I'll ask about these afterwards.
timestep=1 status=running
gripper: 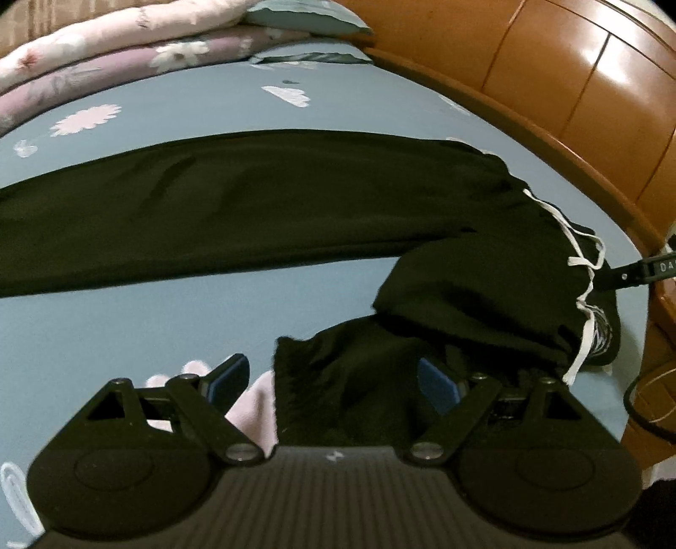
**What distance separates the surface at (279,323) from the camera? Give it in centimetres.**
22.1cm.

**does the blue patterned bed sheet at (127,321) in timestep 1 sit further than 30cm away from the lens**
No.

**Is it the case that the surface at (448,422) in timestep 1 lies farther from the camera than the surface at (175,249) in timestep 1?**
No.

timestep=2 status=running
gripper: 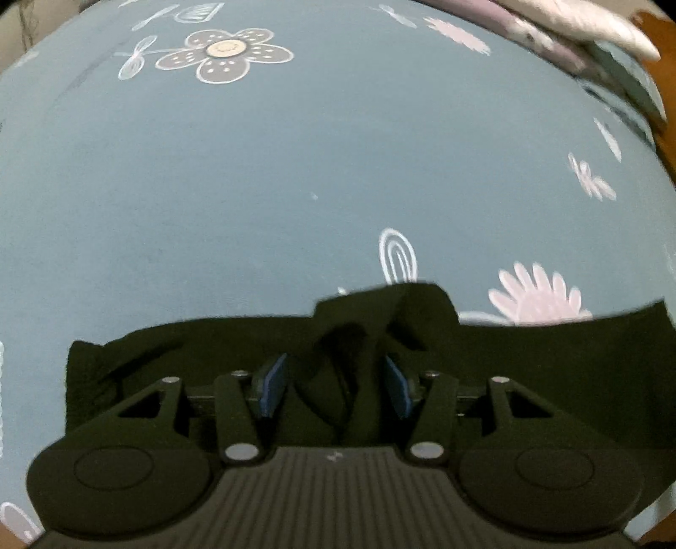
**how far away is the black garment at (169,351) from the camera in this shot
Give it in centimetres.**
15.4cm.

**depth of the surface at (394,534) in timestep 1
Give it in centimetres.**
3.8cm.

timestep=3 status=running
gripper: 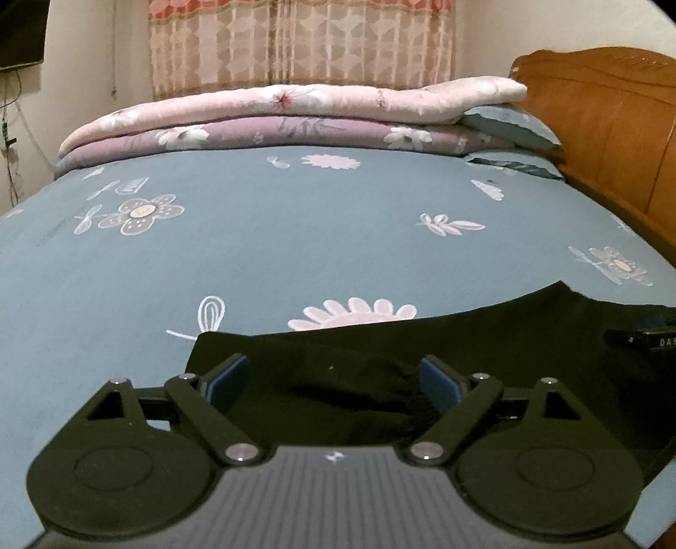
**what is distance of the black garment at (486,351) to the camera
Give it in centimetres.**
25.6cm.

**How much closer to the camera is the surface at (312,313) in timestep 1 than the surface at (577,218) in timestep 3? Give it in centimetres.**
38.5cm.

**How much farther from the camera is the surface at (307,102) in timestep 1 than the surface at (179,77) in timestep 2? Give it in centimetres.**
23.5cm.

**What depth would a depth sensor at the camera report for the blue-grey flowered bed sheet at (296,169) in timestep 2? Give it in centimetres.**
23.9cm.

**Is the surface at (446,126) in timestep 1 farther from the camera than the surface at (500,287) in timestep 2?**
Yes.

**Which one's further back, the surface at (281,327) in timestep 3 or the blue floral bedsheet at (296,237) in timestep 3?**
The blue floral bedsheet at (296,237) in timestep 3.

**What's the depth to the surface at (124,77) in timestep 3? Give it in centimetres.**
163.2cm.

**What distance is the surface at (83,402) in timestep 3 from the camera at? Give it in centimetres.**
19.2cm.

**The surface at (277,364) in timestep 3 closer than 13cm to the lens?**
No.

